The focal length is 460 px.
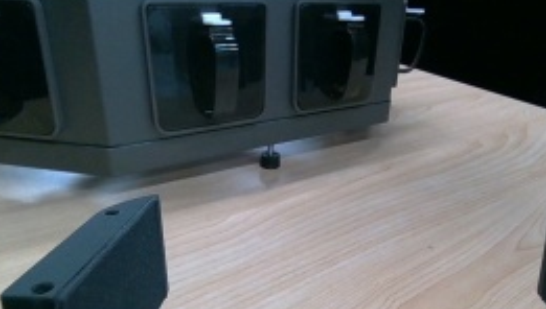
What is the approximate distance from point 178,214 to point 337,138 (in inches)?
7.33

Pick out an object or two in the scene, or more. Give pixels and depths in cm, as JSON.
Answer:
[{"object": "rack", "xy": [120, 97], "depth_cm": 27.2}]

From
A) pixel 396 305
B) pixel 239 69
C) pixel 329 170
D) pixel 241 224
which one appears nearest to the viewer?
pixel 396 305

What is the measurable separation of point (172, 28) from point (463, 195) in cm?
22.8

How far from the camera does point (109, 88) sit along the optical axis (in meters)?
0.27

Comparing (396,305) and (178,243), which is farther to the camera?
(178,243)

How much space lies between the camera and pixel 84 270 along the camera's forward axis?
0.233 ft

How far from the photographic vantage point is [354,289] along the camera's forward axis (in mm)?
222

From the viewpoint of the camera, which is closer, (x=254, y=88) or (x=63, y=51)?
(x=63, y=51)

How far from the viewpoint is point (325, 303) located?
0.690ft

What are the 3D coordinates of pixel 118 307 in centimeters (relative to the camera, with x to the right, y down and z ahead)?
(-2.7, 2.7, 8.0)

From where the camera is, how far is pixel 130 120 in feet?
0.92

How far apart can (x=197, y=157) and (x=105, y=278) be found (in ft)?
0.79

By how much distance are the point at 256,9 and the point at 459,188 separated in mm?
195

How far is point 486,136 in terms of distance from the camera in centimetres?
44.8

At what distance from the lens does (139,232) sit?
0.09 m

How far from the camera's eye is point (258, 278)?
227 mm

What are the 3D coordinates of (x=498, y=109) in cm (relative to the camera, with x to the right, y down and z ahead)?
(27.8, -5.6, 54.3)
